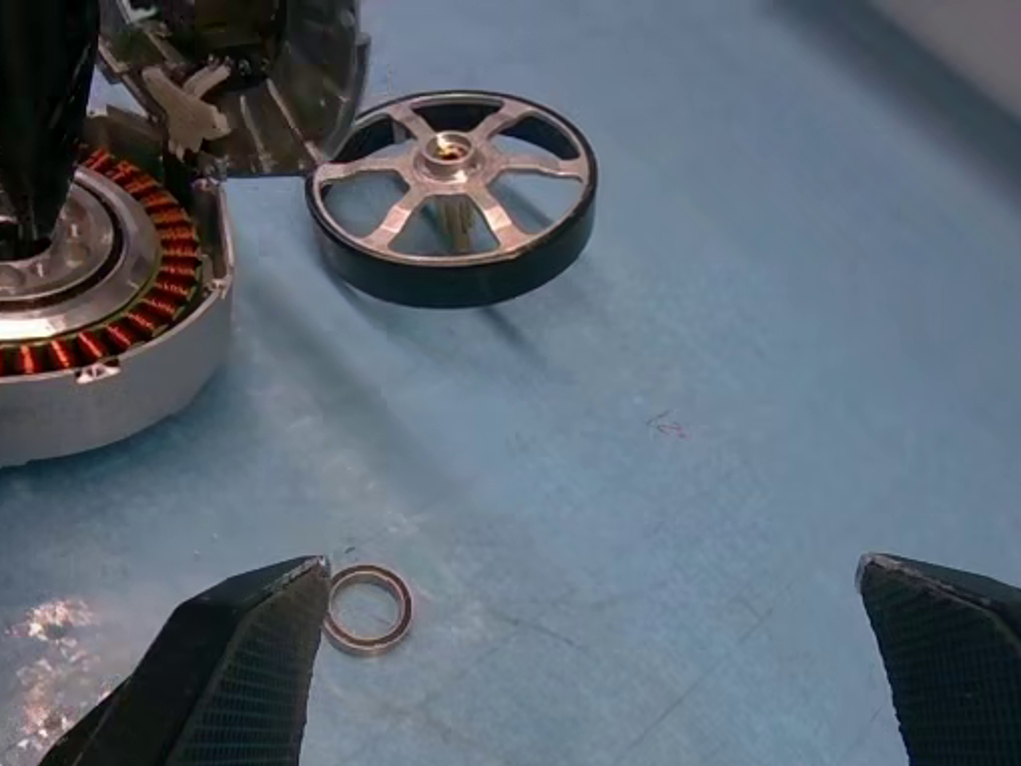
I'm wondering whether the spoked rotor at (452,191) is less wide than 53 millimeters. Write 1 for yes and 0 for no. 0
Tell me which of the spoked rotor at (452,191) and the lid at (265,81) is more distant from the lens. It would be the spoked rotor.
